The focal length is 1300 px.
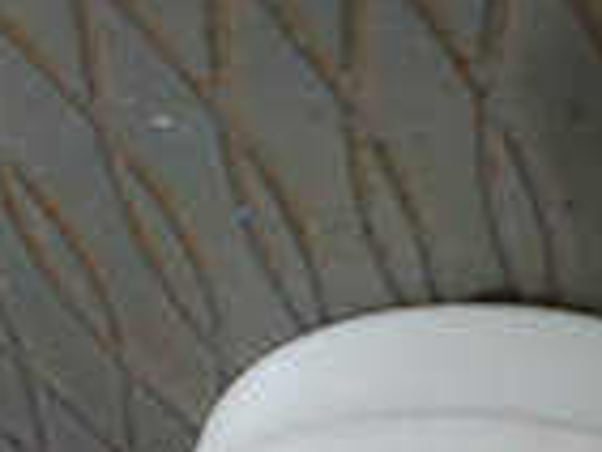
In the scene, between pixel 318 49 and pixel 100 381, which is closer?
pixel 318 49

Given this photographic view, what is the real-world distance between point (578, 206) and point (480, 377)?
1.7cm

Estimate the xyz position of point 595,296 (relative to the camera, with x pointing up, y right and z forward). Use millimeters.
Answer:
(-6, 23, 101)

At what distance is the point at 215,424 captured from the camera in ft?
0.40

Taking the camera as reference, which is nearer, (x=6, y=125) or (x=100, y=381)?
(x=6, y=125)

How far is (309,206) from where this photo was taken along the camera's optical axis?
0.10m

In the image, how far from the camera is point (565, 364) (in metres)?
0.10

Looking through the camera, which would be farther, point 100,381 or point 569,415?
point 100,381

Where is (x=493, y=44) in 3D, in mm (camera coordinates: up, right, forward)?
(12, 13, 86)

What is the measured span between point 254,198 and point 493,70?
24 mm

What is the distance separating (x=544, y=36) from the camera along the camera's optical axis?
0.09m

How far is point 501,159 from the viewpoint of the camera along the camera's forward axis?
9.3cm

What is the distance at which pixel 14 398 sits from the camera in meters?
0.13

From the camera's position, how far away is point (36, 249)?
0.11 metres

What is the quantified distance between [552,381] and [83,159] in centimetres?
4.1

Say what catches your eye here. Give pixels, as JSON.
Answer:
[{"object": "cup", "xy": [510, 449]}]

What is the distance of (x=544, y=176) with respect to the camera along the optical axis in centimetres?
9.4
